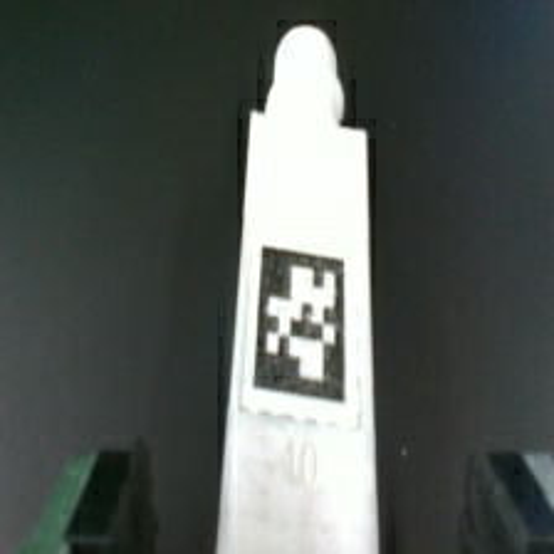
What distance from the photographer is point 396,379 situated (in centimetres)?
11.6

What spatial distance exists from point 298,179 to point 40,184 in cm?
8.6

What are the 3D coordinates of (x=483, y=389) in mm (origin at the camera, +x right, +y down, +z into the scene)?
(60, 20, 117)

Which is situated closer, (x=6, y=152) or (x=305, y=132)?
(x=305, y=132)

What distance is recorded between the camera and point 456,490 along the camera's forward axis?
0.109m

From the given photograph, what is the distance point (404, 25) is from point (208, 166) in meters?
0.087

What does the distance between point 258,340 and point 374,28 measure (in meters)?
0.104

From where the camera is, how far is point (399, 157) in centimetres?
14.0

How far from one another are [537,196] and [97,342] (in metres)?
0.148

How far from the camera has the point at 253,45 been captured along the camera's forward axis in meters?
0.150

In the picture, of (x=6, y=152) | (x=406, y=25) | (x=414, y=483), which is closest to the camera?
(x=414, y=483)

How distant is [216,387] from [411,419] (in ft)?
0.186

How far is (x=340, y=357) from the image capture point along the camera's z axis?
87mm

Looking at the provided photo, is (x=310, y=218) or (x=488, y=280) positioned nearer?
(x=310, y=218)

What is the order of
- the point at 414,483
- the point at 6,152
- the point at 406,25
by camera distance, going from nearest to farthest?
the point at 414,483 < the point at 6,152 < the point at 406,25

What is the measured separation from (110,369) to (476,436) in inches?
4.14

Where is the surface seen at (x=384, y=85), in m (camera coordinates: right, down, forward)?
(0.040, -0.040, 0.149)

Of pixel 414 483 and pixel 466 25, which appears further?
pixel 466 25

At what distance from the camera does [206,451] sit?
10.7 cm

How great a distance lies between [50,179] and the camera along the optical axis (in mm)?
127

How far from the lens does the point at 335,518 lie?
0.078 meters

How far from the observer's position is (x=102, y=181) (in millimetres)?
128

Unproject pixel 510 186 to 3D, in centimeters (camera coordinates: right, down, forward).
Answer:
(8.2, -1.7, 13.9)
